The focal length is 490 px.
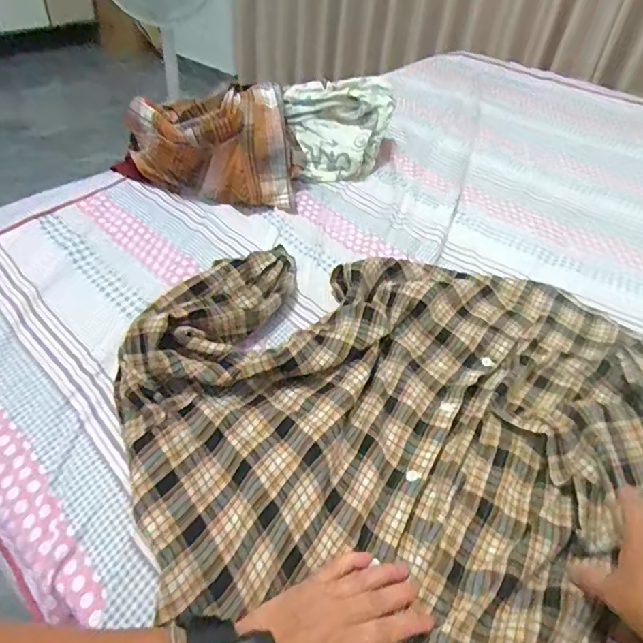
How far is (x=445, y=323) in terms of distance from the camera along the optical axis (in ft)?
1.946

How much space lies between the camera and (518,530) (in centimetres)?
43.7

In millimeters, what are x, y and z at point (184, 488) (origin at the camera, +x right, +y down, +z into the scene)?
(-119, 145, 424)

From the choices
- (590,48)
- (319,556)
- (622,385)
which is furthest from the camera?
(590,48)

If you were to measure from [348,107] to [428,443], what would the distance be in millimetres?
656

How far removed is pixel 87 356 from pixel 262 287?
212mm

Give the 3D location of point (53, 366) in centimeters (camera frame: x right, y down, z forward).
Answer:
(-28.7, 4.8, 52.1)

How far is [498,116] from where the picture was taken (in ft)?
3.710

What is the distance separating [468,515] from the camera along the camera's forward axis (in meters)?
0.435

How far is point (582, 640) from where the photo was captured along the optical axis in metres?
0.373

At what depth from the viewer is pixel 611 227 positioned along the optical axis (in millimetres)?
844

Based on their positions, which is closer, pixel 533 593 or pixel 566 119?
pixel 533 593

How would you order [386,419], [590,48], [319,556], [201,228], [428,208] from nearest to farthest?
1. [319,556]
2. [386,419]
3. [201,228]
4. [428,208]
5. [590,48]

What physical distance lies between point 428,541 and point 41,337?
471mm

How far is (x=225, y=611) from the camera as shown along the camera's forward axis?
0.385 metres

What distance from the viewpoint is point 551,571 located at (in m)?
0.412

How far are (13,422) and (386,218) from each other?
58.7cm

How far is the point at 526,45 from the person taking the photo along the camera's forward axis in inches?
63.23

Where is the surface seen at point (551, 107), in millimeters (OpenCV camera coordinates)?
(572, -533, 1212)

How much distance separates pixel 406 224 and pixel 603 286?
0.309 metres

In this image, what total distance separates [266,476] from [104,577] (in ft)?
0.492

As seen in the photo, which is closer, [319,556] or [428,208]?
[319,556]
